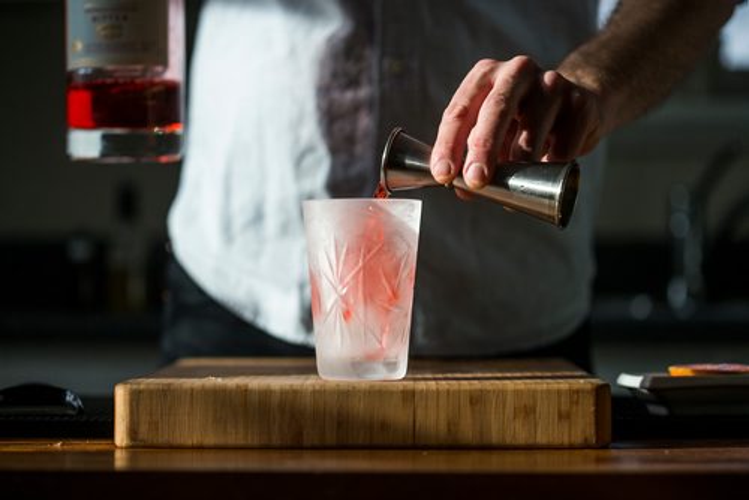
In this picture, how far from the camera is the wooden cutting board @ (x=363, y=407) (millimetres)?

Approximately 1172 millimetres.

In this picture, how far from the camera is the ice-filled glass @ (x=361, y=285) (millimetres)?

Approximately 1228 millimetres.

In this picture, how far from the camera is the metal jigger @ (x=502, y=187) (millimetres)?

Approximately 1213 millimetres.

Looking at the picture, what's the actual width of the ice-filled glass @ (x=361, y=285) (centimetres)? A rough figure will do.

Approximately 6 centimetres.

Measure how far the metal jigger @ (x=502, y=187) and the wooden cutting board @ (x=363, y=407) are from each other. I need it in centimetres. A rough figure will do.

Approximately 16 centimetres.

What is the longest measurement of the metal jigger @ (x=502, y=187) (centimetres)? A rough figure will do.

Approximately 12 centimetres.

